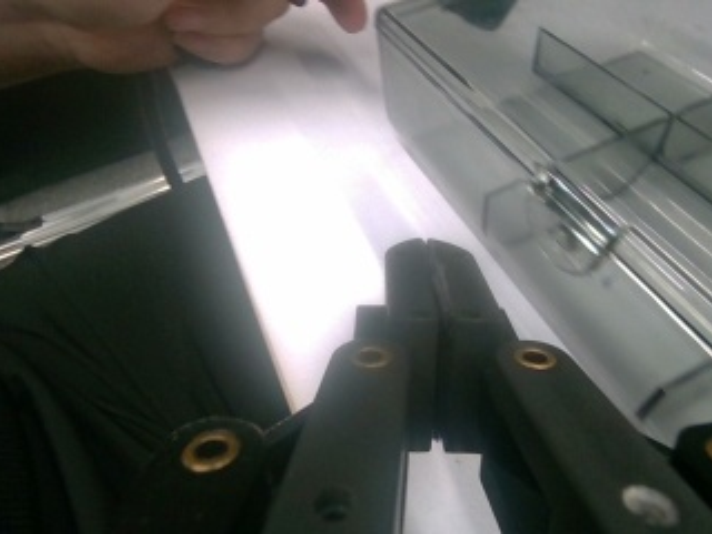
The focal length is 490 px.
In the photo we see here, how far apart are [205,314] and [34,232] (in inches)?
40.42

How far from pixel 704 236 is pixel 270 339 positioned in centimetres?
12.6

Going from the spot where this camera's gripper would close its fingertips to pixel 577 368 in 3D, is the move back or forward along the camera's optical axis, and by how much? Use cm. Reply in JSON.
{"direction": "back", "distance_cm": 4.6}

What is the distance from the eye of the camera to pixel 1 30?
0.668 ft

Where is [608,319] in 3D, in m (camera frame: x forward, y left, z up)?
(0.120, -0.065, -0.014)

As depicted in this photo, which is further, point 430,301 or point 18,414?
point 18,414

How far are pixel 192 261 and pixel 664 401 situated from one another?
0.236 m

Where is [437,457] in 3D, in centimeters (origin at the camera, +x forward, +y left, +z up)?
(10.7, -1.8, -4.2)

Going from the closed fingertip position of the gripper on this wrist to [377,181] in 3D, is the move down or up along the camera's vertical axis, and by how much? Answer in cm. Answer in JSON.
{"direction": "up", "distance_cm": 3.6}

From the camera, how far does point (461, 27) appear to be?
164 mm

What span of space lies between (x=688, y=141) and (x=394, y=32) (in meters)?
0.101

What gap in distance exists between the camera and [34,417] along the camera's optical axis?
21.1 cm

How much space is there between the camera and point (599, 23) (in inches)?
8.16

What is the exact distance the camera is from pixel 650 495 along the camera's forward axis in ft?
0.149

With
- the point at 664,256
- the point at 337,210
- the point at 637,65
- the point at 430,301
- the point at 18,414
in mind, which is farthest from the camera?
the point at 18,414

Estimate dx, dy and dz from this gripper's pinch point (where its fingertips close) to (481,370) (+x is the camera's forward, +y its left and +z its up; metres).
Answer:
(-0.038, -0.003, -0.010)

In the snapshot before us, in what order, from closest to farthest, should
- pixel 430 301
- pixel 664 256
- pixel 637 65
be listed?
pixel 430 301 < pixel 664 256 < pixel 637 65

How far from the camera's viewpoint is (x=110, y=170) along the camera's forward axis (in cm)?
117.3

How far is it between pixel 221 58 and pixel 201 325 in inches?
4.99

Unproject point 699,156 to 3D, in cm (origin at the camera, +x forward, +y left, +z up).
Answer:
(15.0, -11.2, 3.6)

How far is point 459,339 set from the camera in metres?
0.075

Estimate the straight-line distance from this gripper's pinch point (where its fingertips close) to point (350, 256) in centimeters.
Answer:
4.2

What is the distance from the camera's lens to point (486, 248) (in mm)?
143

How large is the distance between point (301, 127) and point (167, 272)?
127mm

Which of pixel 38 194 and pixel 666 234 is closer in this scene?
pixel 666 234

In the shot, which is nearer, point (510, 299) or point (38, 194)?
point (510, 299)

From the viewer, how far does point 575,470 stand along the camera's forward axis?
4.9 cm
